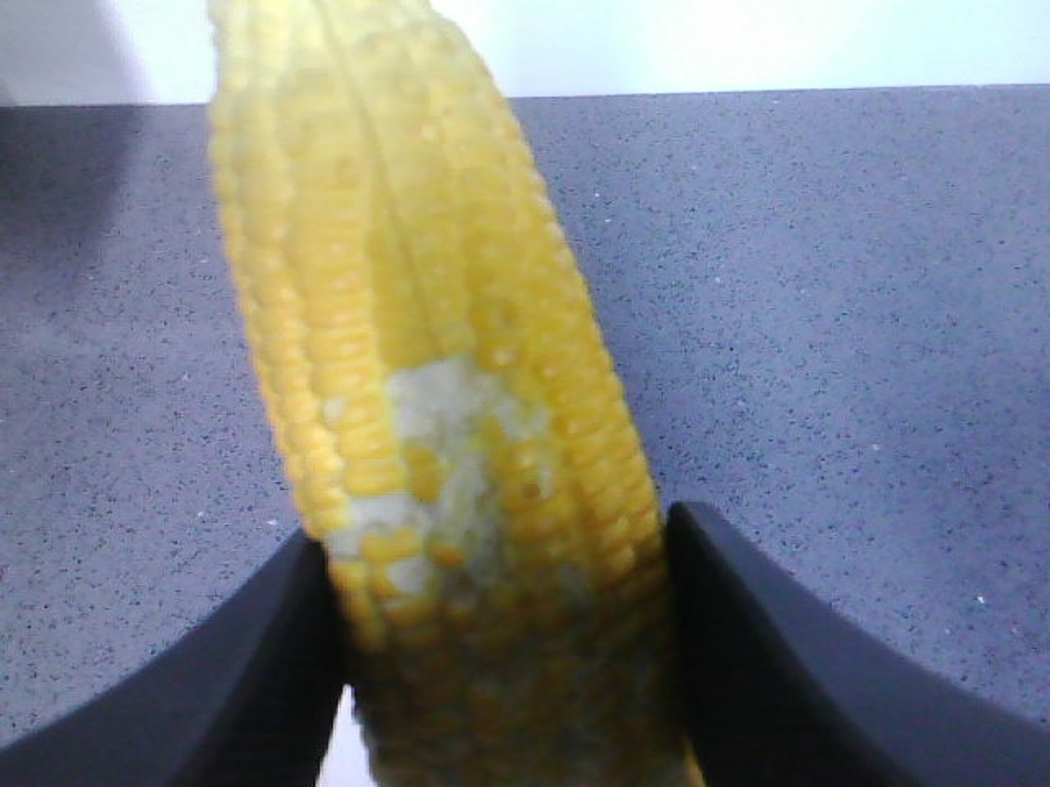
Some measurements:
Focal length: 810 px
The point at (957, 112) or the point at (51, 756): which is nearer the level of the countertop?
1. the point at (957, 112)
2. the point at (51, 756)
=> 1.
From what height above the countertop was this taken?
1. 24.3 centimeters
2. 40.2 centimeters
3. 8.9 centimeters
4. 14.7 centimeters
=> 2.
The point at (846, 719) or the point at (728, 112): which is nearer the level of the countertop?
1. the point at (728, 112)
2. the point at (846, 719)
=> 1.
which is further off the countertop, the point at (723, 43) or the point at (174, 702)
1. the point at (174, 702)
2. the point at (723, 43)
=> 1.
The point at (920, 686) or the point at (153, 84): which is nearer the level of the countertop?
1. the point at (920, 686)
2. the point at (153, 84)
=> 2.
